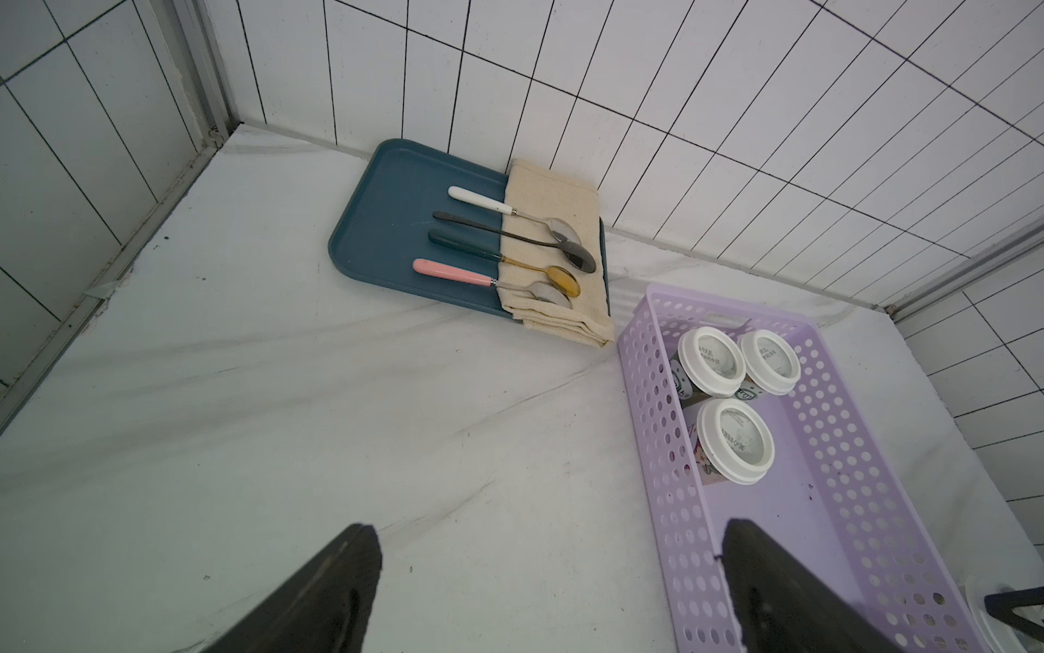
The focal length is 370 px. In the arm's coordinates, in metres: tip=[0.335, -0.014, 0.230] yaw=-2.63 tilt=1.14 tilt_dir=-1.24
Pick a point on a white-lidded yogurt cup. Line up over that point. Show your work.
White-lidded yogurt cup: pixel (734, 447)
Going straight down, the gripper lands at: (427, 585)
Error right in the image ≈ 0.248 m
Error up in the image ≈ 0.099 m
Image right, in the arm's axes = (cos(yaw), sin(yaw)) = (cos(-2.63), sin(-2.63)) = (-0.872, -0.490)
Image up, in the arm's axes = (-sin(yaw), cos(yaw)) = (0.490, -0.872)
Move = error right * image right + error up * image up = 0.248 * (-0.872, -0.490) + 0.099 * (0.490, -0.872) = (-0.168, -0.208) m
Target = tip + move = (0.335, -0.014) + (-0.168, -0.208) = (0.167, -0.222) m
Distance to move = sqrt((-0.168)^2 + (-0.208)^2) = 0.267 m
Lined up already (within 0.02 m)? 0.267 >= 0.02, so no
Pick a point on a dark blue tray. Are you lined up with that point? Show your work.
Dark blue tray: pixel (378, 239)
Going straight down, the gripper lands at: (427, 585)
Error right in the image ≈ -0.102 m
Error up in the image ≈ 0.291 m
Image right, in the arm's axes = (cos(yaw), sin(yaw)) = (cos(-2.63), sin(-2.63)) = (-0.872, -0.490)
Image up, in the arm's axes = (-sin(yaw), cos(yaw)) = (0.490, -0.872)
Move = error right * image right + error up * image up = -0.102 * (-0.872, -0.490) + 0.291 * (0.490, -0.872) = (0.232, -0.204) m
Target = tip + move = (0.335, -0.014) + (0.232, -0.204) = (0.567, -0.218) m
Distance to move = sqrt(0.232^2 + (-0.204)^2) = 0.309 m
Lined up (within 0.02 m)? 0.309 >= 0.02, so no
